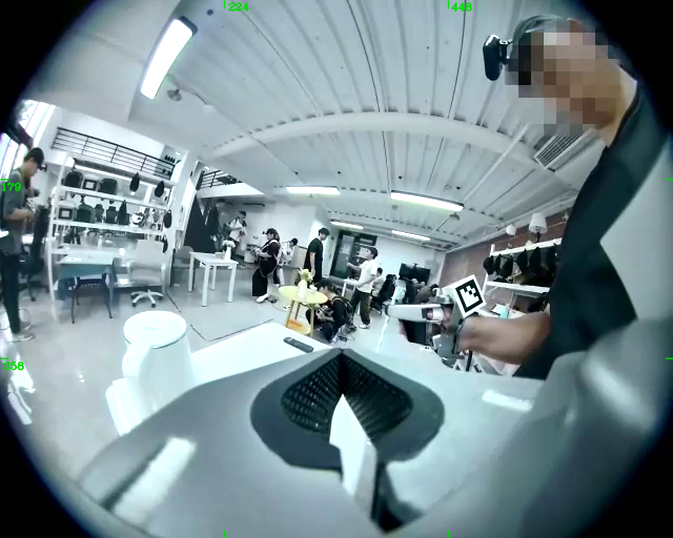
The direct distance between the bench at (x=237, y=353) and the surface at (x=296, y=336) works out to 0.30 meters.
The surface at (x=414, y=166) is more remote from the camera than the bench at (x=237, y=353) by 1.52 meters.
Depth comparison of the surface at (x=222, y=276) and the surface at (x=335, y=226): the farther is the surface at (x=335, y=226).
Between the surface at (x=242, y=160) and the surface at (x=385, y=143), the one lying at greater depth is the surface at (x=242, y=160).
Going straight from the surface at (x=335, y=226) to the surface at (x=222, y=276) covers 3.66 meters.
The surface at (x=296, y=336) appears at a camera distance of 0.76 meters.
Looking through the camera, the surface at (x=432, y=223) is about 3.96 meters away.
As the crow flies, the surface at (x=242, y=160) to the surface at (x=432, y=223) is 5.00 meters.
